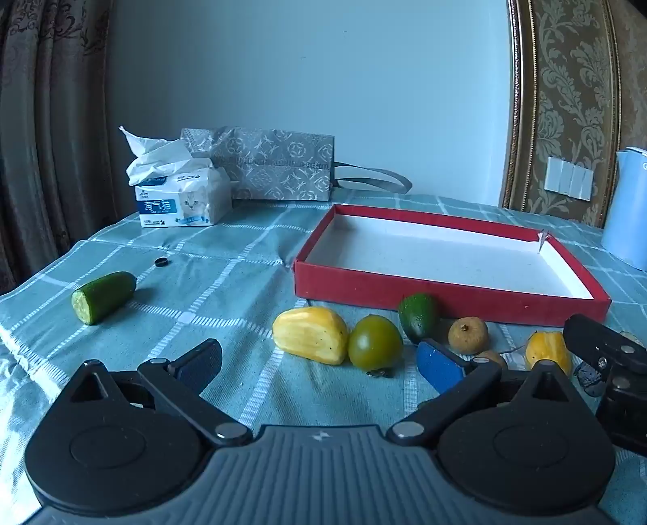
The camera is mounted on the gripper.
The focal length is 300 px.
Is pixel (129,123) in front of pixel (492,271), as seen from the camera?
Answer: Nope
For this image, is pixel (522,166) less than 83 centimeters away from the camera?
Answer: Yep
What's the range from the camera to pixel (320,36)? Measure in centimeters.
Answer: The depth is 62.3 centimeters.
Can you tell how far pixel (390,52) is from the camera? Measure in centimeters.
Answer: I'd estimate 61.4 centimeters.
